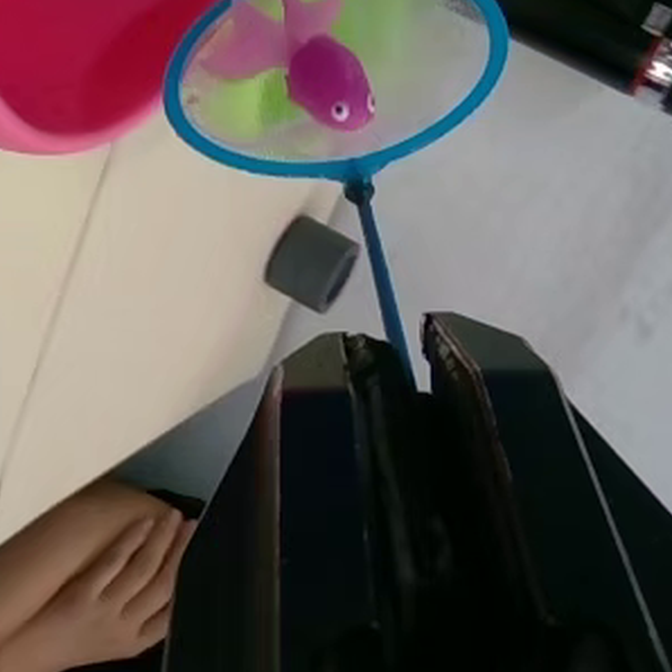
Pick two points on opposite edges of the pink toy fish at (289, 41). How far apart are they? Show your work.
Actual size ≈ 3.5 cm
Endpoints: (231, 14), (366, 76)
Size in the image = √((366 − 231)² + (76 − 14)²) = 149 px
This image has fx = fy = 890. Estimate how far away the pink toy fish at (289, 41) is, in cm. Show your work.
Depth = focal length × actual size ÷ size in the image = 890 × 3.5 ÷ 149 = 20.9 cm
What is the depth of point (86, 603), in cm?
66.1
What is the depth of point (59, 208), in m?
0.362
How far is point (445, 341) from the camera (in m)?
0.083
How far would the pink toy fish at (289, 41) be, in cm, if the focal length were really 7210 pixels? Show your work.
Depth = focal length × actual size ÷ size in the image = 7210 × 3.5 ÷ 149 = 169.4 cm
